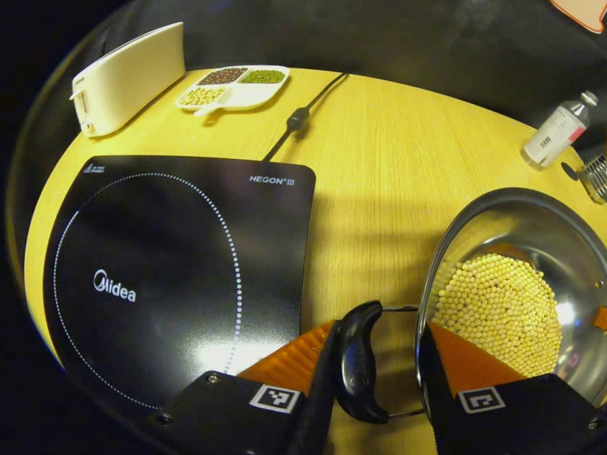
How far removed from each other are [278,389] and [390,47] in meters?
0.474

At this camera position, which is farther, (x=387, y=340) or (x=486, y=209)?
(x=387, y=340)

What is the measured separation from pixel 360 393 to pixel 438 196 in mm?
223

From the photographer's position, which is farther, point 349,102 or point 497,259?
point 349,102

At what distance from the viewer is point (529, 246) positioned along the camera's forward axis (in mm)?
158

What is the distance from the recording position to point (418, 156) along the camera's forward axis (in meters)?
0.258

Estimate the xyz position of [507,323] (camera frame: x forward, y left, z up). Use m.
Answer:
(0.141, -0.158, -0.093)

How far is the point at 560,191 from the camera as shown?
0.800 ft

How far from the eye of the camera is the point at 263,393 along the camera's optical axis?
0.070m

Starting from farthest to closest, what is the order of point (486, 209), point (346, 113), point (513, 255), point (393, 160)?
1. point (346, 113)
2. point (393, 160)
3. point (513, 255)
4. point (486, 209)

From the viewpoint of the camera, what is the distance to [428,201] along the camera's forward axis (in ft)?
0.751

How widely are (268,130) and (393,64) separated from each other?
0.865 ft

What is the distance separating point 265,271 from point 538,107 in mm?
582

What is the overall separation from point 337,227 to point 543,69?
494mm

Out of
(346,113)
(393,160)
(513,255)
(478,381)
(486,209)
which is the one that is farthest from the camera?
(346,113)

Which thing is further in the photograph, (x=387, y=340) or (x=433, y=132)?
(x=433, y=132)

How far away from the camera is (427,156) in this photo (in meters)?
0.258

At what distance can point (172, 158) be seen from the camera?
0.191 meters

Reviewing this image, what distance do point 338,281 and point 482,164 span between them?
256 millimetres

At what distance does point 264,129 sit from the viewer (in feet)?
0.903

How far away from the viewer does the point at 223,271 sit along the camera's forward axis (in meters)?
0.147

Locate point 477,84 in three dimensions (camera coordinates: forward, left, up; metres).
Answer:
(0.303, -0.287, 0.304)

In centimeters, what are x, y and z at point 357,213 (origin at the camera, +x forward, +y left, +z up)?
(22.1, -4.8, 1.4)
